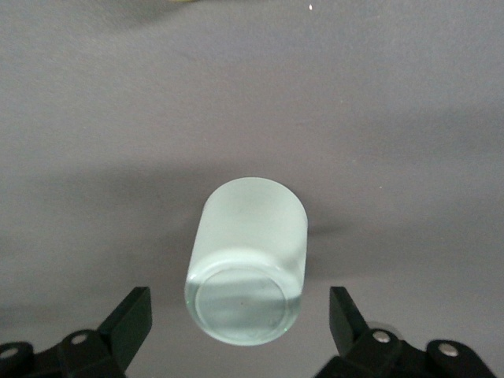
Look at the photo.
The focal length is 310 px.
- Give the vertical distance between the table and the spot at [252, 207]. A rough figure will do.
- 44 mm.
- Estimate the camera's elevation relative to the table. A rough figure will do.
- 200 mm.
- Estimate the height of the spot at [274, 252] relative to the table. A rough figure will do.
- 80 mm.
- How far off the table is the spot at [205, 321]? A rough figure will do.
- 85 mm.
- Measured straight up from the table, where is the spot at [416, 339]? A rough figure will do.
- 0 mm.
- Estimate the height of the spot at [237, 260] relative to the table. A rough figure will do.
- 83 mm.
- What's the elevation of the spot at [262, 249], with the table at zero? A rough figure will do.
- 80 mm.
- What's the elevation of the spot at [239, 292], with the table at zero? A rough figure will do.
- 85 mm.
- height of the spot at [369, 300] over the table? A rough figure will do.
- 0 mm.
